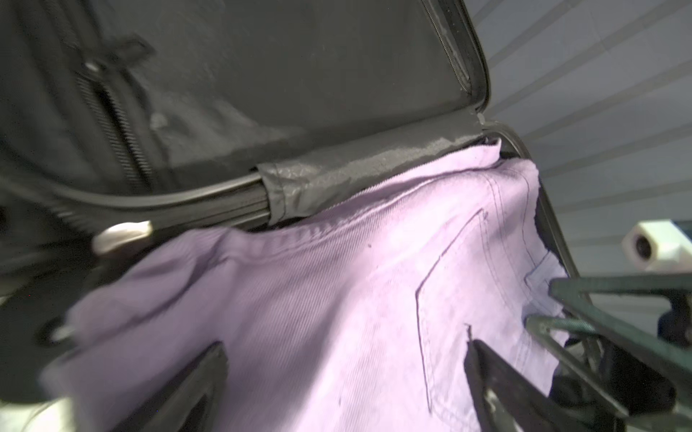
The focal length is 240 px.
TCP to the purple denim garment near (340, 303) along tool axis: 3.4 cm
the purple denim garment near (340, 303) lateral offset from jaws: left by 0.2 cm
